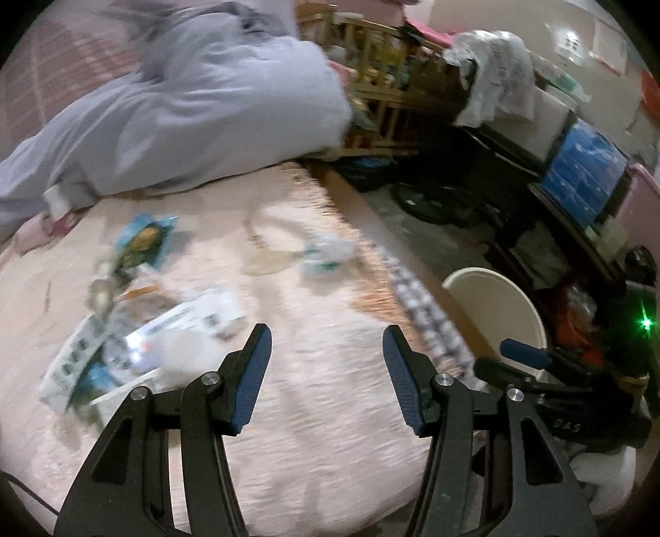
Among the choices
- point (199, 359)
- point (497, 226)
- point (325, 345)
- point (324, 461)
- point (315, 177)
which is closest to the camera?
point (324, 461)

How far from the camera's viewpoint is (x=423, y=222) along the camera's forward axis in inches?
46.17

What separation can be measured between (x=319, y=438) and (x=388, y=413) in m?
0.065

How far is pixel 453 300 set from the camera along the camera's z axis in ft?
0.965

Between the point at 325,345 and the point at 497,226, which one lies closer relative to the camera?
the point at 325,345

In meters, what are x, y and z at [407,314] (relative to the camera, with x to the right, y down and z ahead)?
(0.082, 0.045, 0.249)

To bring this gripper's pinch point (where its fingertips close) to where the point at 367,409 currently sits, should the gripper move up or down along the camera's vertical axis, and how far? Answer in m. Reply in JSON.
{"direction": "down", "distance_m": 0.085}

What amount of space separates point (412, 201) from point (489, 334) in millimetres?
854

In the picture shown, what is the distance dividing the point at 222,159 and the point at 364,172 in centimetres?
98.7

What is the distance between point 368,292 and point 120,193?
0.462 m

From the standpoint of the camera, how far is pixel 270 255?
0.984 feet

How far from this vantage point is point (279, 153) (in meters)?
0.349

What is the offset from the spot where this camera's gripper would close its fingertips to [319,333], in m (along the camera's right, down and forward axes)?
(-0.007, 0.024, 0.105)

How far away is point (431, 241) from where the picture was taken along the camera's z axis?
3.593 ft

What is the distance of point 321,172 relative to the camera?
17.33 inches

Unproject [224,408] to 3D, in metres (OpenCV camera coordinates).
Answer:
(-0.032, 0.043, 0.066)

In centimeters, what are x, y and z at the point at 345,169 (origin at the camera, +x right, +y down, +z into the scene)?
(9.0, -48.9, 116.5)

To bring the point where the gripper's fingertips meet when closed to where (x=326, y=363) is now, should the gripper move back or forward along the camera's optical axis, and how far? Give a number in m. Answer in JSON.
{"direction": "forward", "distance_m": 0.084}

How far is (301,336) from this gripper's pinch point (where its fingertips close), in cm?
10.8

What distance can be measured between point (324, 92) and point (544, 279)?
1087 mm

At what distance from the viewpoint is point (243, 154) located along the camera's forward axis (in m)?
0.317

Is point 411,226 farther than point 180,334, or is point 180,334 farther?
point 411,226

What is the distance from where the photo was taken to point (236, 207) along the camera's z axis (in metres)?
0.346

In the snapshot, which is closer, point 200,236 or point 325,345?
point 325,345

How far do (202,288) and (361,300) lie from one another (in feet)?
0.594

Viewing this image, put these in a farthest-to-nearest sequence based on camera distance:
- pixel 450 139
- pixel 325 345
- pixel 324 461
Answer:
pixel 450 139 > pixel 325 345 > pixel 324 461

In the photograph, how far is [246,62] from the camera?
27.6 cm
